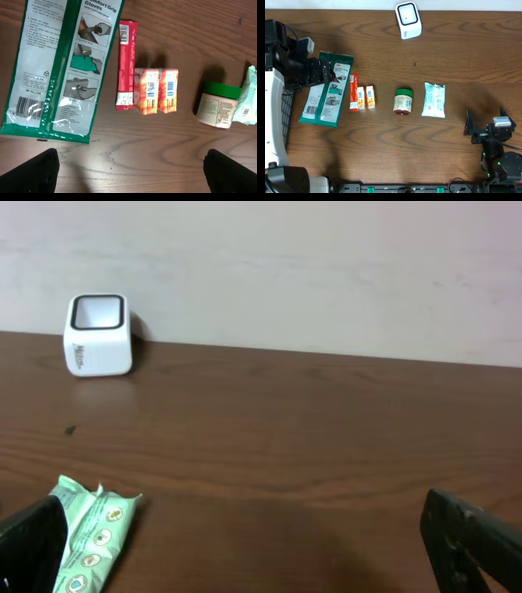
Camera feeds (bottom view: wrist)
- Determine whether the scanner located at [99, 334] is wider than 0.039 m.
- yes
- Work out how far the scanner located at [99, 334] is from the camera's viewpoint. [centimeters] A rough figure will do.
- 48 cm.
